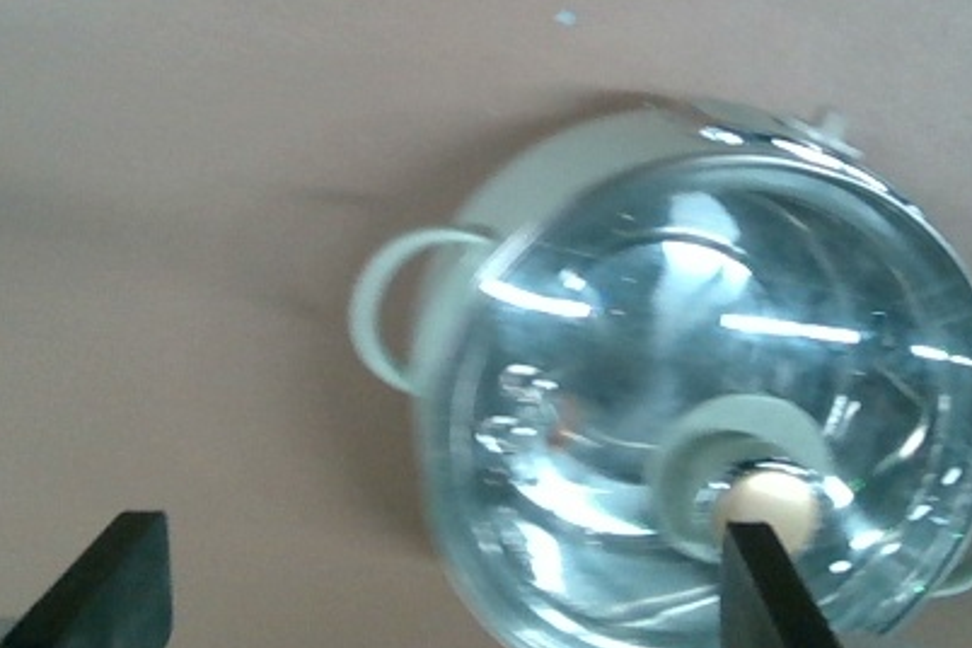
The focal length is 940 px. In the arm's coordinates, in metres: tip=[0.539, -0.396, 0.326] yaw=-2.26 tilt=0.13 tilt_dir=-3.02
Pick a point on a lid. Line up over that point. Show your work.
Lid: pixel (743, 337)
Where the gripper would land: (429, 259)
Gap right in the picture: about 0.146 m
Gap up in the picture: about -0.045 m
Picture right, in the arm's axes = (cos(yaw), sin(yaw)) = (cos(-2.26), sin(-2.26)) = (-0.636, -0.772)
Picture up, in the arm's axes = (-sin(yaw), cos(yaw)) = (0.772, -0.636)
Move = gap right * picture right + gap up * picture up = 0.146 * (-0.636, -0.772) + (-0.045) * (0.772, -0.636) = (-0.128, -0.084) m
New position = tip + move = (0.539, -0.396) + (-0.128, -0.084) = (0.411, -0.480) m
Distance to move = sqrt((-0.128)^2 + (-0.084)^2) = 0.153 m
Lined up to begin with (within 0.02 m)? 0.153 >= 0.02, so no
